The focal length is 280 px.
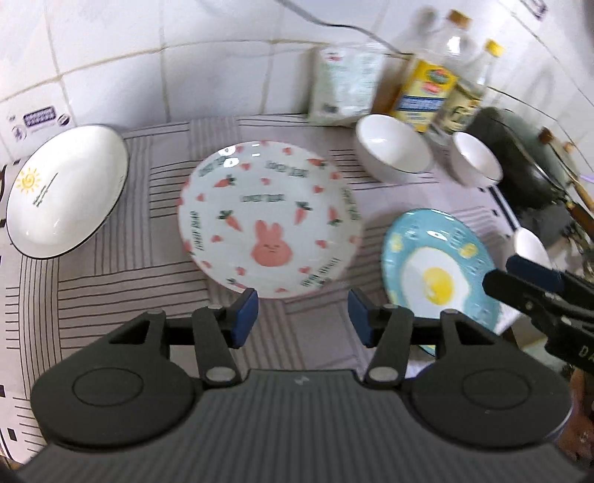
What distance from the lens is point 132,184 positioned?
11.73 inches

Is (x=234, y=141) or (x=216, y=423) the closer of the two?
(x=216, y=423)

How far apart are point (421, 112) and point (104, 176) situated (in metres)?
0.490

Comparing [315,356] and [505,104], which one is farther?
[505,104]

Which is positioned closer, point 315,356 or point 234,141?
point 315,356

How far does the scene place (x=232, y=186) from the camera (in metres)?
0.318

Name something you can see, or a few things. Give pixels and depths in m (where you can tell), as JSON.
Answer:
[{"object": "fried egg", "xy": [438, 264], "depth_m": 0.336}, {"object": "sun", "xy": [28, 181]}]

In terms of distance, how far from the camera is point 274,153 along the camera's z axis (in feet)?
1.114

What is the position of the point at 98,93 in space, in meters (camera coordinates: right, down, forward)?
(-0.270, -0.185, 0.268)

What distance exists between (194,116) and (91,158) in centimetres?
16.8

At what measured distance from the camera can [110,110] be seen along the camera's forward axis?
0.299m

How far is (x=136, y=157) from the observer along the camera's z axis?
31.8 centimetres

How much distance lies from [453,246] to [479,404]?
358mm

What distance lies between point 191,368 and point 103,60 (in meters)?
0.370

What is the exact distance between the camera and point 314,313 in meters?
0.271

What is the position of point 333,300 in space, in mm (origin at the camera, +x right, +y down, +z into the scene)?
(36, 73, 281)

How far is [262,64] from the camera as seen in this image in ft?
1.124

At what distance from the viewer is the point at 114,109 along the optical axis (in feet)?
0.992
